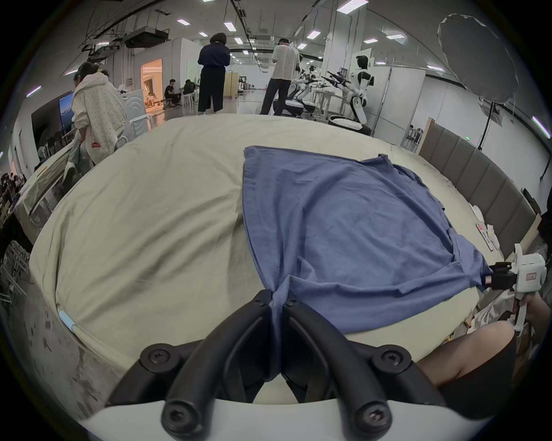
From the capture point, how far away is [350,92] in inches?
73.54

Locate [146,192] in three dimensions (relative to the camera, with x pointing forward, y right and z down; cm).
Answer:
(25.3, -25.4, -5.6)

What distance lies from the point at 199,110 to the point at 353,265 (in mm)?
2725

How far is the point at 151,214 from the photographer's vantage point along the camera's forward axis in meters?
0.217

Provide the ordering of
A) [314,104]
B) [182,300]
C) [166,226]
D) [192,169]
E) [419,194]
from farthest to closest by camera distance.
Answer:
[314,104] → [419,194] → [192,169] → [166,226] → [182,300]

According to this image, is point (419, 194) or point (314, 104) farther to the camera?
point (314, 104)

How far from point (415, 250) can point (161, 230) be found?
414mm

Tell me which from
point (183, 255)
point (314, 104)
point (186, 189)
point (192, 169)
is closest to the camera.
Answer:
point (183, 255)

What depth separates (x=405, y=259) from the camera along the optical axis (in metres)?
0.199

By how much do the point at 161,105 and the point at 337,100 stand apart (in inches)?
270.08

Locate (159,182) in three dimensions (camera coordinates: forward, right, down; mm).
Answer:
(281, -244, -81)

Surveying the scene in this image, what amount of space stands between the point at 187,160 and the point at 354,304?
1.431 ft

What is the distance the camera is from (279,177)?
0.319 metres

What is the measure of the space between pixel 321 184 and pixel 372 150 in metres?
0.557

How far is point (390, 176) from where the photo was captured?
0.421m

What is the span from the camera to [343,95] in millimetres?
2760

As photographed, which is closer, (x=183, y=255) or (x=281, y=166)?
(x=183, y=255)

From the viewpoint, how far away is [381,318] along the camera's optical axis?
13.5 centimetres

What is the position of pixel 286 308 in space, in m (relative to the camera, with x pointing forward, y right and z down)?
(0.083, 0.006, 0.049)

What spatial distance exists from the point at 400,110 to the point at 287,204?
11.134 feet

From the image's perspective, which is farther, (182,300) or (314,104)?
(314,104)

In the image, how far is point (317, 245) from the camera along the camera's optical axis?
0.687 feet

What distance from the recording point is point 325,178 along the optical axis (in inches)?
12.99
